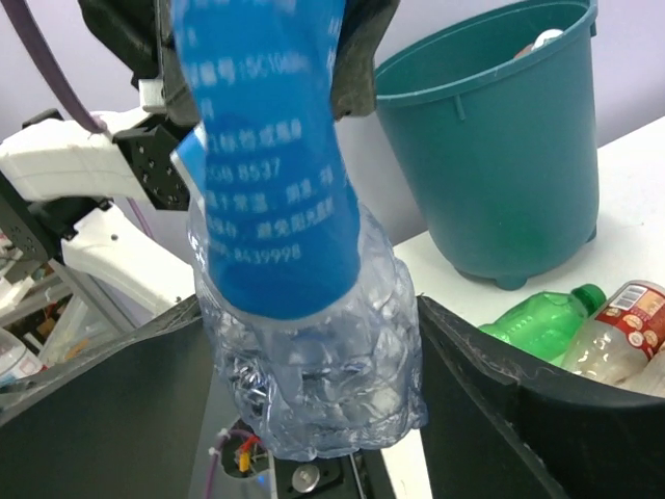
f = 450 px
Question: Should the TCP slide left or right to align with the bin at <485, 113>?
Answer: right

Question: Should the TCP slide left or right to align with the bottle at <537, 326>?
Answer: right

Question: How far is the bottle at <537, 326> beyond where the jaws currently end, along the gripper axis?
Answer: approx. 0.136 m

